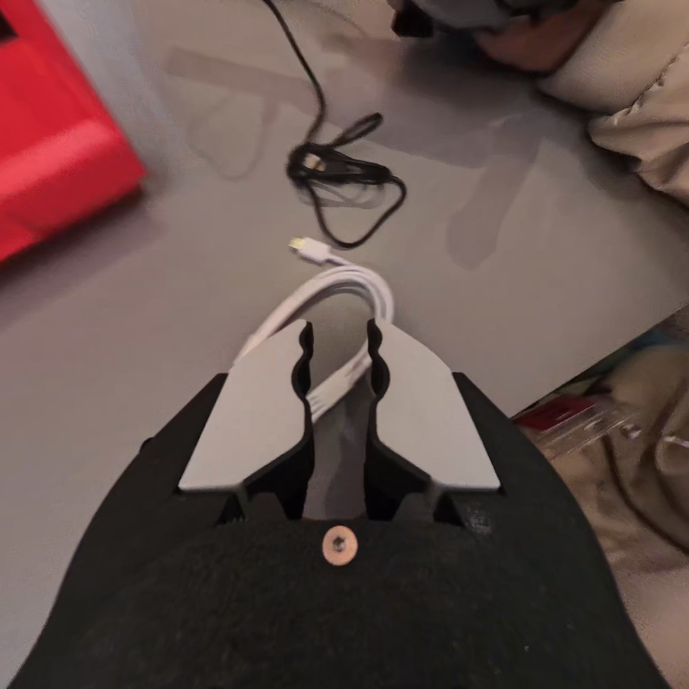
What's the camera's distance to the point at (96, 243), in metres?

0.176m, roughly.

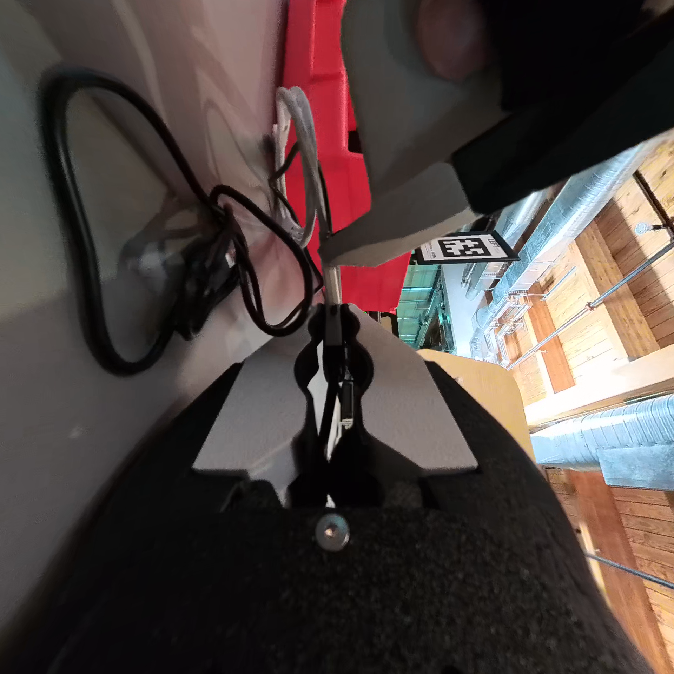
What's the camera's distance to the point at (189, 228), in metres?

0.101m, roughly.

